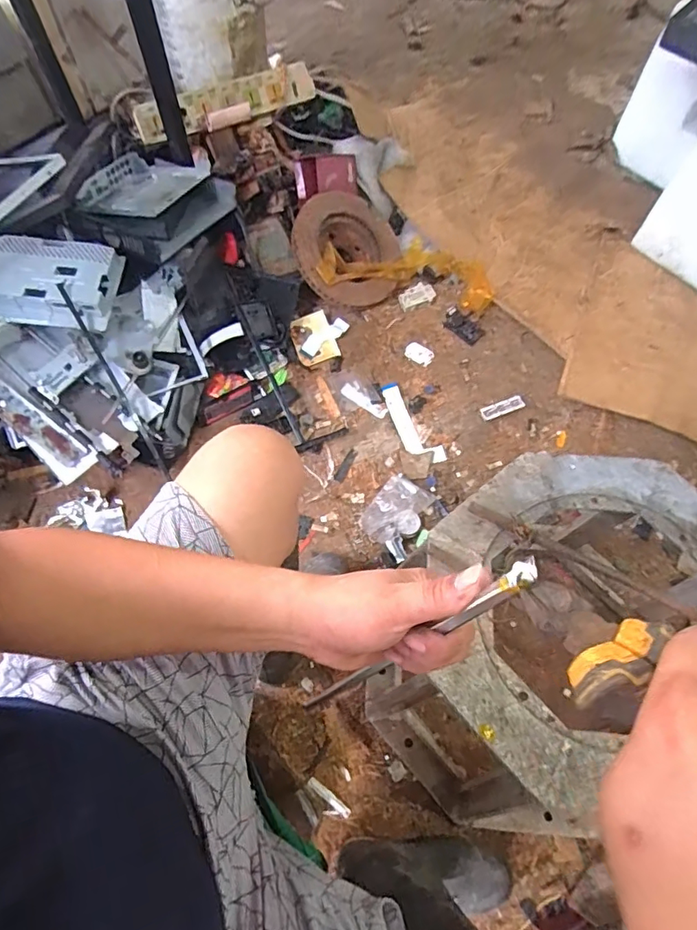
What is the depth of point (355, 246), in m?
1.109
